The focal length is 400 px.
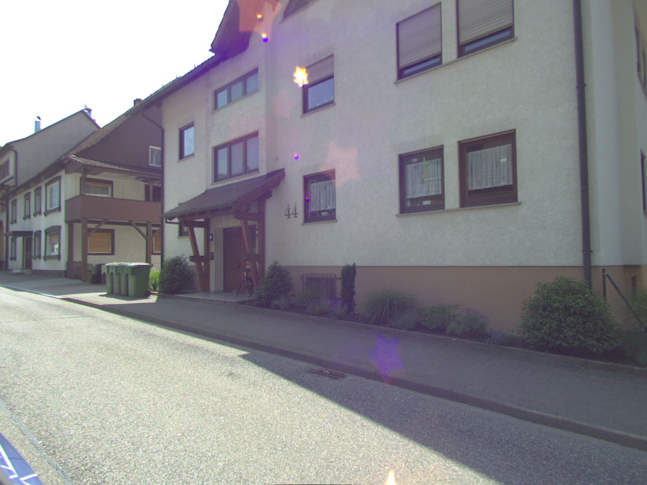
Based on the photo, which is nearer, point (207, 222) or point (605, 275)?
point (605, 275)

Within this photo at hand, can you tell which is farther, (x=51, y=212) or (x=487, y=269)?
(x=51, y=212)

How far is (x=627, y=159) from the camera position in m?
8.01

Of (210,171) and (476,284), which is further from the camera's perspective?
(210,171)

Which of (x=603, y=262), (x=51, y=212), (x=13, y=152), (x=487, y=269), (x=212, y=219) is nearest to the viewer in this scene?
(x=603, y=262)

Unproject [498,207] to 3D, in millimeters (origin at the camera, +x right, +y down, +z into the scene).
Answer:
(3100, -597, 7230)

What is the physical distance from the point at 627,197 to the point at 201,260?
1102 cm

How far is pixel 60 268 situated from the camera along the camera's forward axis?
69.6 feet

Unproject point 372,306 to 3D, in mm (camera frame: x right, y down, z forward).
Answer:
(1057, 1351, 8725)

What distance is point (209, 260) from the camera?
42.5ft

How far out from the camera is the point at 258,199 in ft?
34.8

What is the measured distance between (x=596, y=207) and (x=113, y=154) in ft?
77.2

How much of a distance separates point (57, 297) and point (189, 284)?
543cm

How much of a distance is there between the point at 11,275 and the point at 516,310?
102ft

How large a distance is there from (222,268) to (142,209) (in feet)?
34.8

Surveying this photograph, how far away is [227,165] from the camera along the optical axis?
1257 centimetres

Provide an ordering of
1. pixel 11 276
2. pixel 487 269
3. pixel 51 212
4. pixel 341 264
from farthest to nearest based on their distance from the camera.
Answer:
1. pixel 11 276
2. pixel 51 212
3. pixel 341 264
4. pixel 487 269

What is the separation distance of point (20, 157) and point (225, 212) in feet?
100

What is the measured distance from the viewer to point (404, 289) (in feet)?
27.8

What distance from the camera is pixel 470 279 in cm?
753

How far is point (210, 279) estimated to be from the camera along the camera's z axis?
509 inches

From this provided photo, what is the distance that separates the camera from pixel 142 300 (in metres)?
12.7

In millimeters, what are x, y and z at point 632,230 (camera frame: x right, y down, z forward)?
(5991, -218, 7960)
